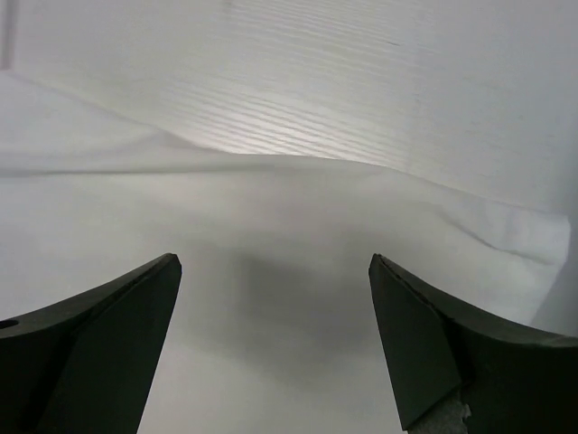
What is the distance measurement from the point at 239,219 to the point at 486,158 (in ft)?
0.518

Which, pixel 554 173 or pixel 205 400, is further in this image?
pixel 205 400

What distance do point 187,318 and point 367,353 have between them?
12.3 centimetres

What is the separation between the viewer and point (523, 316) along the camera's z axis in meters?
0.225

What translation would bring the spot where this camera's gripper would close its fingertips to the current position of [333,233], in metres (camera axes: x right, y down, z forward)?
(0.035, -0.009, 0.077)

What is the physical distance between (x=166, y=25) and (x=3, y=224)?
172mm

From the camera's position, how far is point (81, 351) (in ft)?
0.258

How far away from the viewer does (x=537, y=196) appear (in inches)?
8.50

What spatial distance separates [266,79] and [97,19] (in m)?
0.114

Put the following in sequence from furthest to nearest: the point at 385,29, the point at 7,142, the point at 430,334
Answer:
the point at 7,142
the point at 385,29
the point at 430,334

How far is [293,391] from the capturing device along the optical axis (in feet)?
0.786

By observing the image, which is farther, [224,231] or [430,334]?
[224,231]

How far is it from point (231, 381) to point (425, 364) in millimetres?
183

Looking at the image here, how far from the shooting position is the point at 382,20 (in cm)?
20.9

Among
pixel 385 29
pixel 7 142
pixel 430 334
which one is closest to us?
pixel 430 334

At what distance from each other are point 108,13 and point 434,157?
222 mm

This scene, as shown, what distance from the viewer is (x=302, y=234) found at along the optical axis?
0.228 meters

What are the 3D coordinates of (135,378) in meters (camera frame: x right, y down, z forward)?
(-0.047, 0.047, 0.107)

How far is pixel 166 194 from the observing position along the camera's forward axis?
229mm

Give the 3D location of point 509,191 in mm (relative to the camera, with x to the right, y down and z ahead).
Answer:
(136, -19, 217)

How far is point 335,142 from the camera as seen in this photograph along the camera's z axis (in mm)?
220

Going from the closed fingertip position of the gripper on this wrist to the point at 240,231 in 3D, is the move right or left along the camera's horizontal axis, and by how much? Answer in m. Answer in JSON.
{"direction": "left", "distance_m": 0.025}

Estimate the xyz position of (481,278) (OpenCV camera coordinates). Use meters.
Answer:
(0.123, 0.035, 0.224)

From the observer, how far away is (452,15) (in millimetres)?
207

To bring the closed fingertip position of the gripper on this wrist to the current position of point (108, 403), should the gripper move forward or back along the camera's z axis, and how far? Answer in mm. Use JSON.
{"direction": "back", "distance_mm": 58}

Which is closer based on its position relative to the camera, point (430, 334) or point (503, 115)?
point (430, 334)

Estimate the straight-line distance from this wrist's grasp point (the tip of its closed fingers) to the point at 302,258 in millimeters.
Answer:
82
